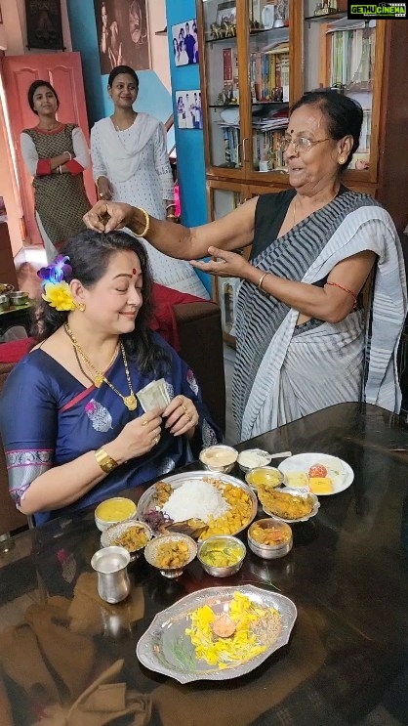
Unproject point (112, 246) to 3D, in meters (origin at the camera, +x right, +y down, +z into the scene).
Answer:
(-0.23, -0.29, 1.48)

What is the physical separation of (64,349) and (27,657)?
74 centimetres

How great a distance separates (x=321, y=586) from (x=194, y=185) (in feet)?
12.0

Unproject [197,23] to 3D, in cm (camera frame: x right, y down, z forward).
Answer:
(-4, -206, 364)

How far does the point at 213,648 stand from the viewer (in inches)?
35.6

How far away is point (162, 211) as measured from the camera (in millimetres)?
4320

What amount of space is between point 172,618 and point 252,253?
126cm

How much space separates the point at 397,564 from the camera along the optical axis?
1.07 metres

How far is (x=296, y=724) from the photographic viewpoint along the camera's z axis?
2.59ft

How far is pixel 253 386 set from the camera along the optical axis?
6.20ft

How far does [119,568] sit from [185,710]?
0.25 m

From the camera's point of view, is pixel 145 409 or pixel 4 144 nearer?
pixel 145 409

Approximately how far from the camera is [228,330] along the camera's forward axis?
4.20 m

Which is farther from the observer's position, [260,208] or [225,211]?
[225,211]

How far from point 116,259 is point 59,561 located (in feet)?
2.36

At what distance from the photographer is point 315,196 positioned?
69.7 inches

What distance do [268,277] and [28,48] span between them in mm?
6101

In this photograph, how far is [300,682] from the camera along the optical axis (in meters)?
0.85

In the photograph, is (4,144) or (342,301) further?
(4,144)

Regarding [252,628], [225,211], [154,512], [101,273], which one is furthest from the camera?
[225,211]

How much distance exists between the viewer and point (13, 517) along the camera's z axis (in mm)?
2162

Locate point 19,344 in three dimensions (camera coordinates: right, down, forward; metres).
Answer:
(-0.67, -0.07, 2.18)

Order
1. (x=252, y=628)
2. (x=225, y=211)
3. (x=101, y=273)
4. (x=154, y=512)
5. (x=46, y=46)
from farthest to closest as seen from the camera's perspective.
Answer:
1. (x=46, y=46)
2. (x=225, y=211)
3. (x=101, y=273)
4. (x=154, y=512)
5. (x=252, y=628)
